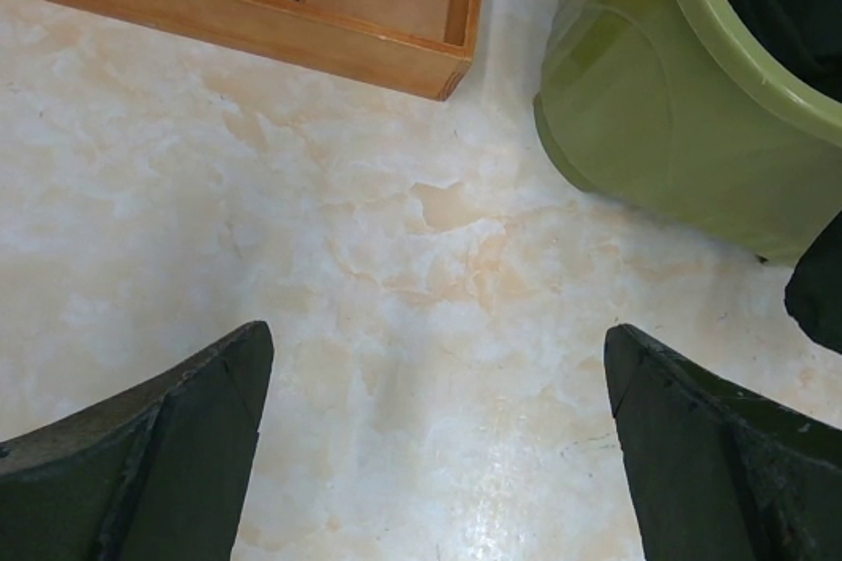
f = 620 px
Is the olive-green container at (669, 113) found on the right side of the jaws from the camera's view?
Yes.
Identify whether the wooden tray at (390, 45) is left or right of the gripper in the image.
Looks like left.
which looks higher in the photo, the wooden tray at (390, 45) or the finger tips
The wooden tray at (390, 45) is higher in the photo.
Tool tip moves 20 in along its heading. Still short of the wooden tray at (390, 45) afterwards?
No.
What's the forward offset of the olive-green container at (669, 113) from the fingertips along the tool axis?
Something like 0.137 m.
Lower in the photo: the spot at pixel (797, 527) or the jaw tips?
The spot at pixel (797, 527) is lower in the photo.
